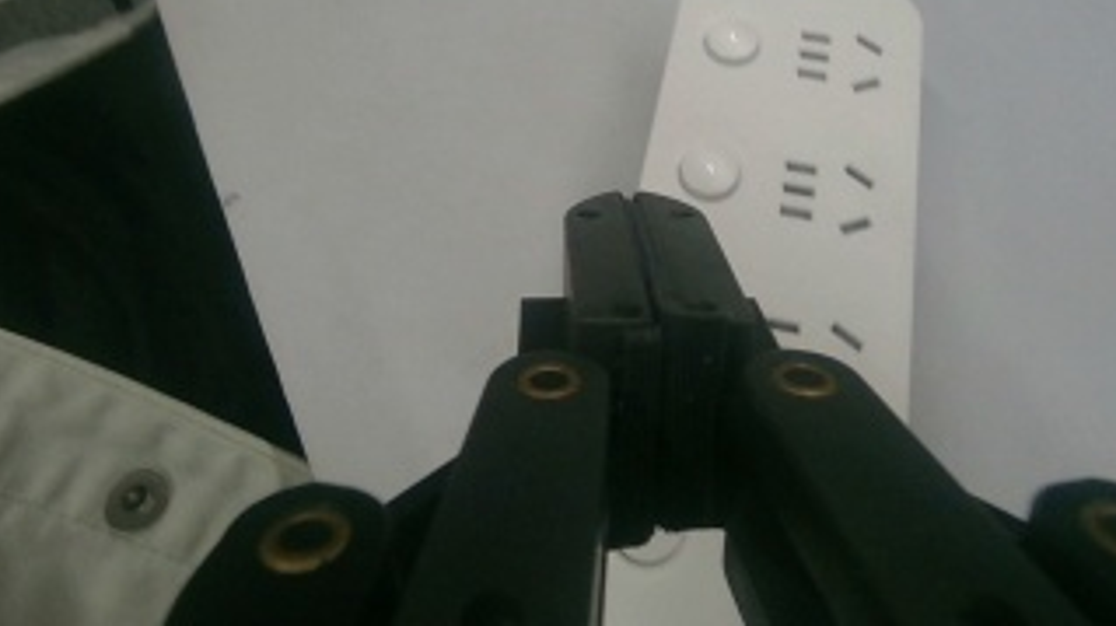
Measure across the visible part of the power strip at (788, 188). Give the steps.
Real size ≈ 6.6 cm
Edge pixels: (641, 182), (914, 194)
Size in pixels = √((914 - 641)² + (194 - 182)²) = 273 px
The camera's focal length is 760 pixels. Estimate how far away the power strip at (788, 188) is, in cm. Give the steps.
Depth = focal length × real size / size in pixels = 760 × 6.6 / 273 = 18.4 cm
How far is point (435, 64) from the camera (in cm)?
24.9
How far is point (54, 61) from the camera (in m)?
0.288
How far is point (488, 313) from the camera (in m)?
0.209
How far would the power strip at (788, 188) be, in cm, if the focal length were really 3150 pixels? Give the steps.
Depth = focal length × real size / size in pixels = 3150 × 6.6 / 273 = 76.2 cm
